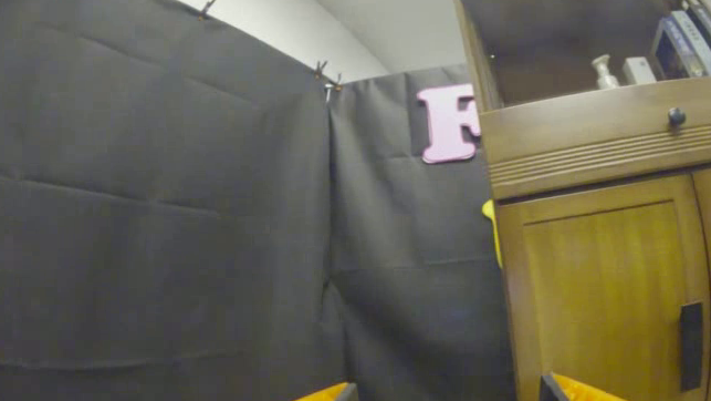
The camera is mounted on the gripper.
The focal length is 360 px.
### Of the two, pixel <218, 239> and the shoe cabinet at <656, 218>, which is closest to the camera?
shoe cabinet at <656, 218>

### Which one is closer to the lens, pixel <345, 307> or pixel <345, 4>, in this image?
pixel <345, 307>

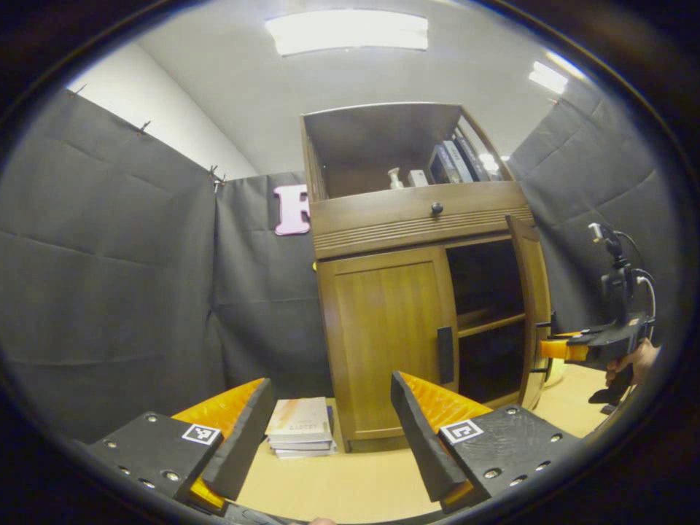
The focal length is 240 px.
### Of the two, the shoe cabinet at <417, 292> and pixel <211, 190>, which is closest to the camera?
shoe cabinet at <417, 292>

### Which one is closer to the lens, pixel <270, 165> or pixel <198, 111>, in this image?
pixel <198, 111>

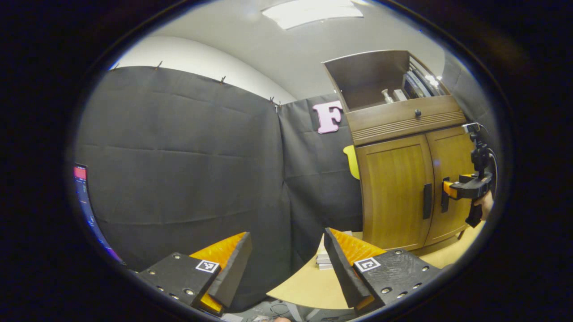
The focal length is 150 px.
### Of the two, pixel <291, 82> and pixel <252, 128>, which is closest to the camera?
pixel <252, 128>

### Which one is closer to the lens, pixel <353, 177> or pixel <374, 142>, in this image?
pixel <374, 142>

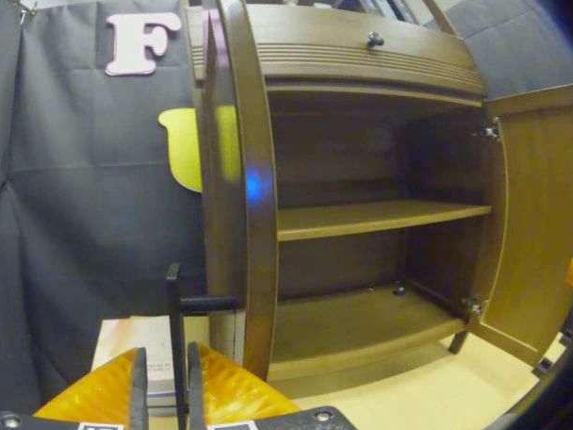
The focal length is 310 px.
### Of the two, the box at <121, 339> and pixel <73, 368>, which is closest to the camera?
box at <121, 339>

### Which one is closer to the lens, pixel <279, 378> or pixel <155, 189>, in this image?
pixel <279, 378>

